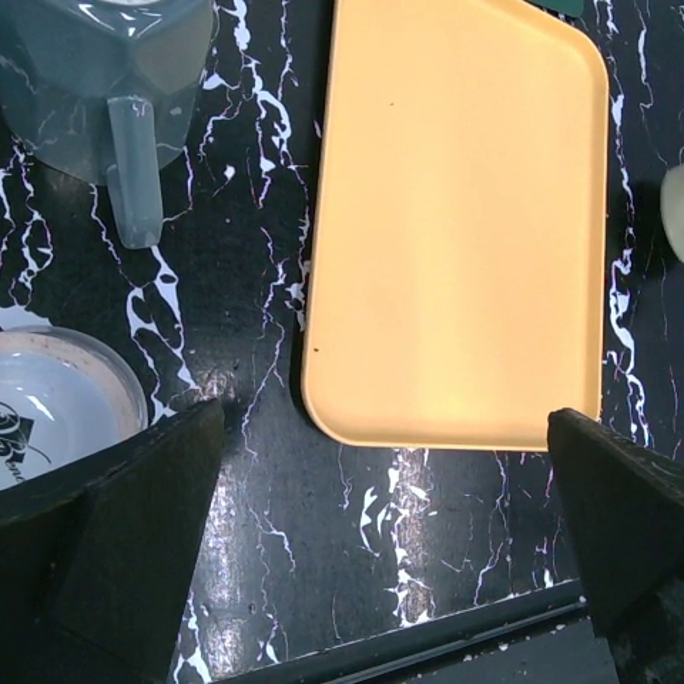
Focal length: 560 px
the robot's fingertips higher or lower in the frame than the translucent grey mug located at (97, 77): lower
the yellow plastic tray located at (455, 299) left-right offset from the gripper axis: right: 4 centimeters
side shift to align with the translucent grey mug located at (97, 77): left: 10 centimeters
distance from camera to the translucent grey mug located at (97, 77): 18 centimeters
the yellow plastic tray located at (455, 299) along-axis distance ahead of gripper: 17 centimeters
